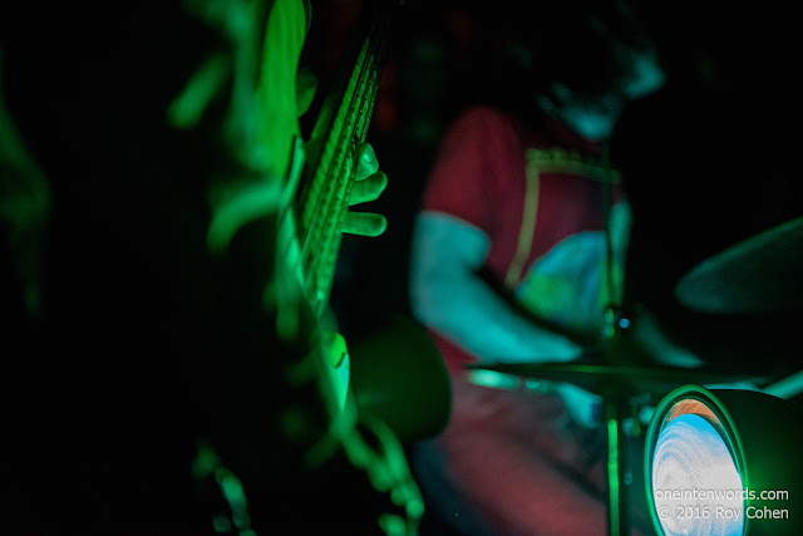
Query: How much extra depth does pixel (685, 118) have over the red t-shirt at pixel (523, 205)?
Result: around 42 cm
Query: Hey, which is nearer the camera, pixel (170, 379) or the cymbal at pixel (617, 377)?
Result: pixel (170, 379)
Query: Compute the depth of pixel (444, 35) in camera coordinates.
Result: around 209 cm
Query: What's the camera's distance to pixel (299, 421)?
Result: around 88 cm
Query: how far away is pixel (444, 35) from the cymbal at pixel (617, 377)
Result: around 108 cm
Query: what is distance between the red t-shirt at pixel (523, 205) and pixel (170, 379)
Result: around 98 cm
